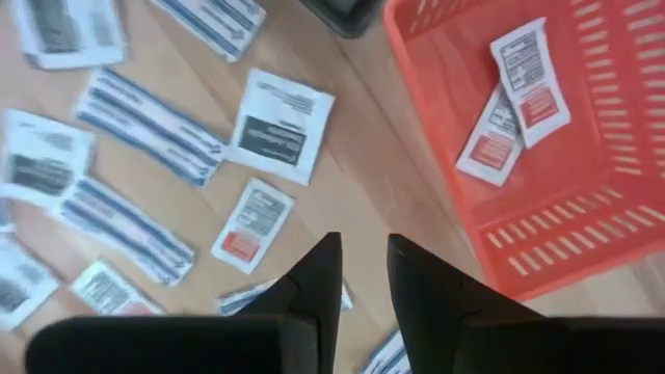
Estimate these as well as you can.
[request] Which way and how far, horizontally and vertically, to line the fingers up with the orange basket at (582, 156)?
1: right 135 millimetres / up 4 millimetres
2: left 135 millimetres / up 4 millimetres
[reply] 1
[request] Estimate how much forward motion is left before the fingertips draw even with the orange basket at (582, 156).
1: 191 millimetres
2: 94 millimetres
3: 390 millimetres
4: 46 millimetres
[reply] 2
